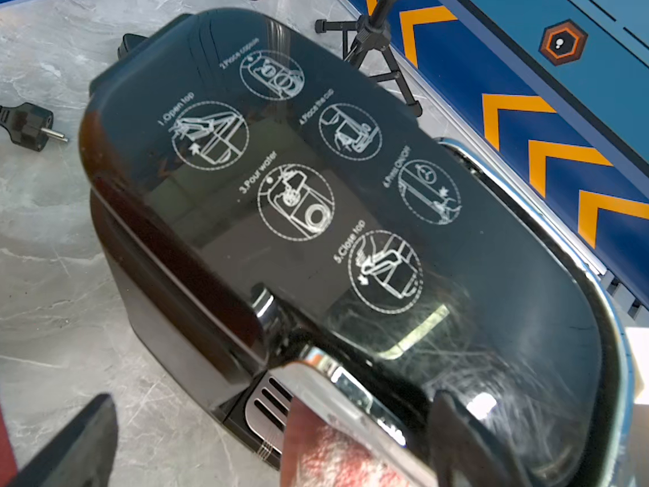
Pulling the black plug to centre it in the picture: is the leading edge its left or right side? right
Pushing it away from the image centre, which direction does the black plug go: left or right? left
